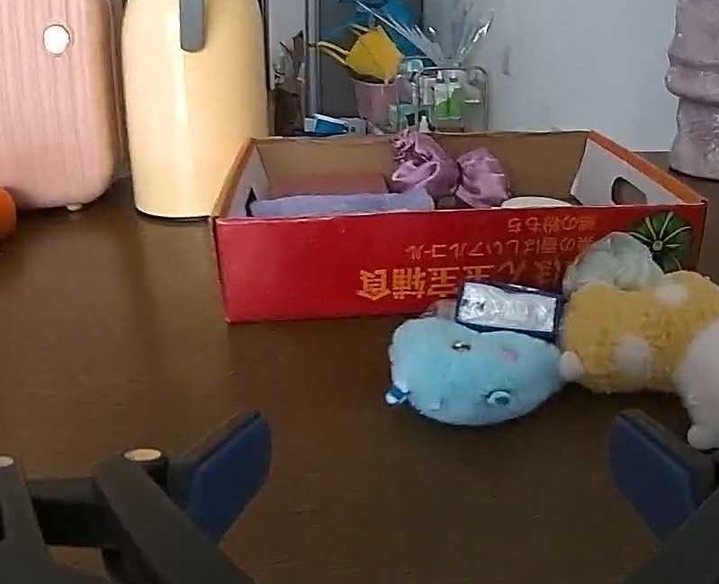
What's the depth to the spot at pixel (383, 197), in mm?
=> 508 millimeters
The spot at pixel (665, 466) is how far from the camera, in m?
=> 0.109 meters
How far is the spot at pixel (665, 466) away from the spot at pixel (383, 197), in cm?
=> 41.4 centimeters
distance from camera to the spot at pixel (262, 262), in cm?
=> 40.1 centimeters
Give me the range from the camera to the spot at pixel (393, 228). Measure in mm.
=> 396 millimeters
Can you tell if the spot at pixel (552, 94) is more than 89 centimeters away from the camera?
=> yes
